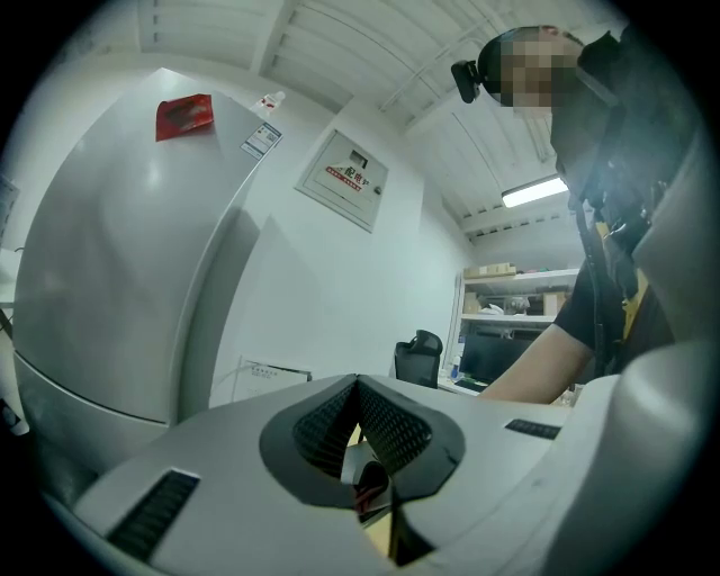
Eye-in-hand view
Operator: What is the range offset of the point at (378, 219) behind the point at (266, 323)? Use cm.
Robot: 35.4
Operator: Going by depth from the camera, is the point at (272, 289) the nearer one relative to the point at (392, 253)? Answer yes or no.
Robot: yes
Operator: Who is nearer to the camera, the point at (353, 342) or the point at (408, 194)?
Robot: point at (353, 342)
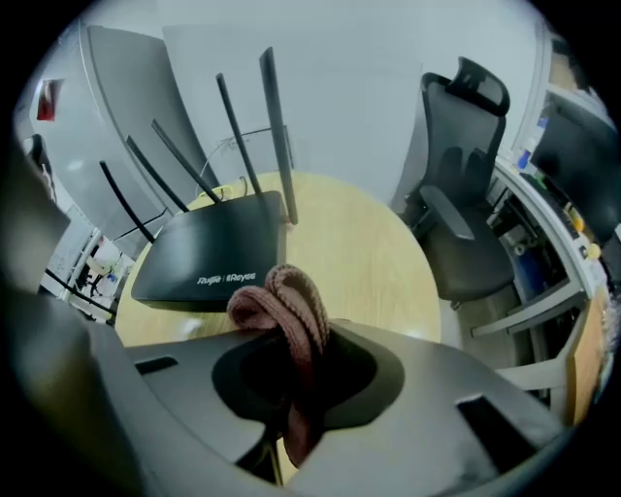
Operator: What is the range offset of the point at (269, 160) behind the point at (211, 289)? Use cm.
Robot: 41.7
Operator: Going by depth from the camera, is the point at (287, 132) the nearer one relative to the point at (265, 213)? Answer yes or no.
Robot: no
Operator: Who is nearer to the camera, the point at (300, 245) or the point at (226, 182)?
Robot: point at (300, 245)
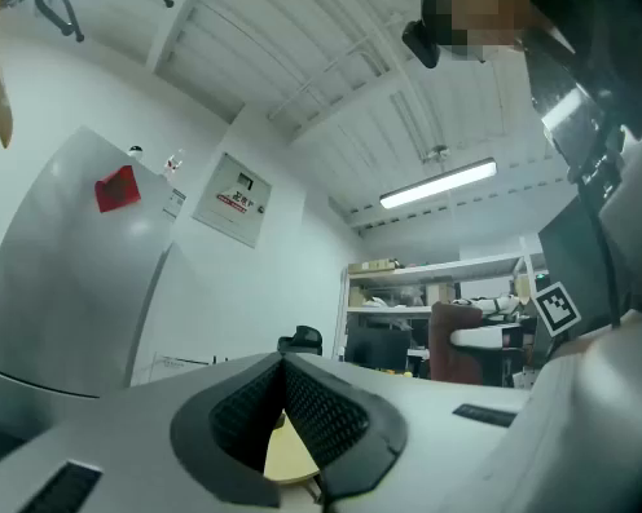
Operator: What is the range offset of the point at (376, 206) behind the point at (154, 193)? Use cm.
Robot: 229.2
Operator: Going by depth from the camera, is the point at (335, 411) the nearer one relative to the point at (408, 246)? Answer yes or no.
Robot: yes
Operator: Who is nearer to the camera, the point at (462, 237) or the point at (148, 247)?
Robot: point at (148, 247)
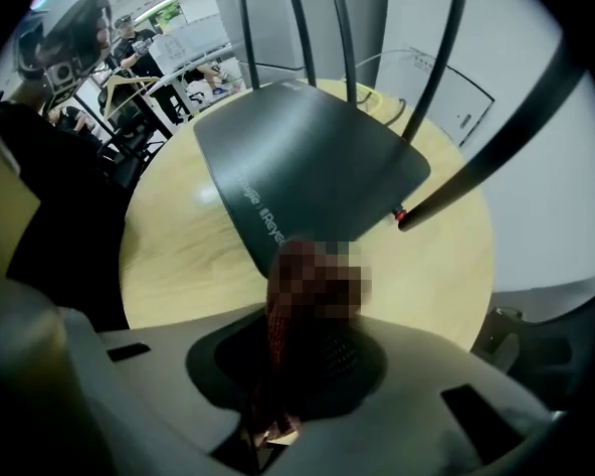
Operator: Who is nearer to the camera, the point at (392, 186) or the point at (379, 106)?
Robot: point at (392, 186)
